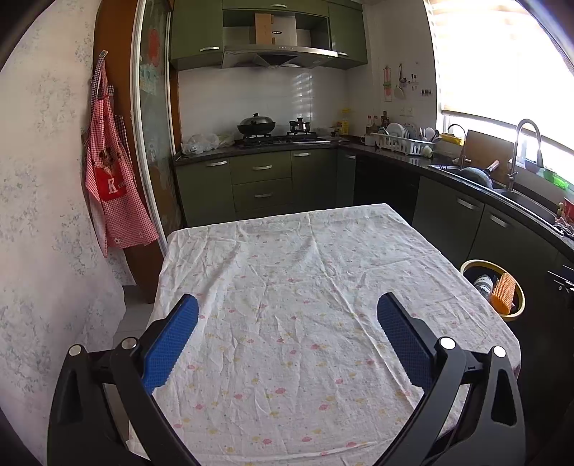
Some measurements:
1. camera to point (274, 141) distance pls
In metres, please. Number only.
1.574
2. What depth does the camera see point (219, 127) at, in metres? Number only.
1.694
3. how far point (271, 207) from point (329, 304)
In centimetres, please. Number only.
140.5
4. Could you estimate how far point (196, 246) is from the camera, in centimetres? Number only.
46.7
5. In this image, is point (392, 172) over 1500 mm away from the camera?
Nope
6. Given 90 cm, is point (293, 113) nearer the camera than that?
Nope
